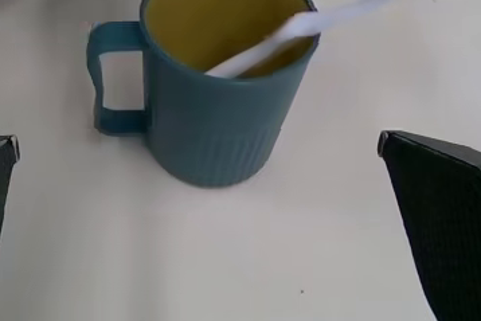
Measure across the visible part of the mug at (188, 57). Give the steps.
Physical span ≈ 8.9 cm
Opposite edges: (105, 22), (290, 102)
Apparent span = √((290 − 105)² + (102 − 22)²) = 202 px
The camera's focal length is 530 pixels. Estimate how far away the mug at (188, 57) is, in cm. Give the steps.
Depth = focal length × physical span ÷ apparent span = 530 × 8.9 ÷ 202 = 23.4 cm
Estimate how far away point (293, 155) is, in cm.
29.4
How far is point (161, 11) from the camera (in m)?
0.250
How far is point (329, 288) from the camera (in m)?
0.251
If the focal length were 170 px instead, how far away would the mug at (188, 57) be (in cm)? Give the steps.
Depth = focal length × physical span ÷ apparent span = 170 × 8.9 ÷ 202 = 7.5 cm
